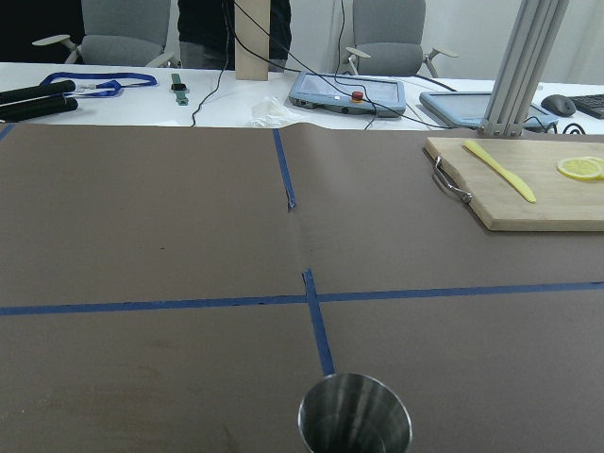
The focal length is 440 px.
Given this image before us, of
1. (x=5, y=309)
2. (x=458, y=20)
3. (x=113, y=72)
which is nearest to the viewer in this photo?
(x=5, y=309)

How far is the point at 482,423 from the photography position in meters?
0.318

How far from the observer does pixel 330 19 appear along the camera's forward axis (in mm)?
2411

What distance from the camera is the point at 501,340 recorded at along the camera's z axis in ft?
1.266

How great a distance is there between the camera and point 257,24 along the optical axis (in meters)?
1.186

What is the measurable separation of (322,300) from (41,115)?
83.6 centimetres

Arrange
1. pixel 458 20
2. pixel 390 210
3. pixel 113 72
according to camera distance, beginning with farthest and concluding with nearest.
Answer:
pixel 458 20
pixel 113 72
pixel 390 210

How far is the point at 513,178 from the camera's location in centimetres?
59.5

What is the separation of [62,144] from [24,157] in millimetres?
54

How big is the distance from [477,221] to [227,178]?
0.322m

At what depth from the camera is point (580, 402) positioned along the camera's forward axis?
0.338 m

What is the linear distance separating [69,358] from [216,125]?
28.46 inches

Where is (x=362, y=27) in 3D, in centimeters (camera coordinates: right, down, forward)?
(31.1, -103.9, 226.6)

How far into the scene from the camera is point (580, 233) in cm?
53.5

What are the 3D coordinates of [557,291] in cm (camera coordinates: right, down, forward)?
(25.9, 6.3, 44.5)

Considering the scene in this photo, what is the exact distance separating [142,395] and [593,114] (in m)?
1.392

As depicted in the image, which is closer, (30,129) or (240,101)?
(30,129)

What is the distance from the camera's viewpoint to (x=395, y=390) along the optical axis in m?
0.335

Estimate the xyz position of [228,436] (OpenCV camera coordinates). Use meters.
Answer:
(-0.050, 0.140, 0.296)

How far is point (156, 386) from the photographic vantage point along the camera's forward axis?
0.323 meters

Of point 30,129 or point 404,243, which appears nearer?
point 404,243

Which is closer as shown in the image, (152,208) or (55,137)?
(152,208)

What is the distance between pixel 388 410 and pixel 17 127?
69.9cm
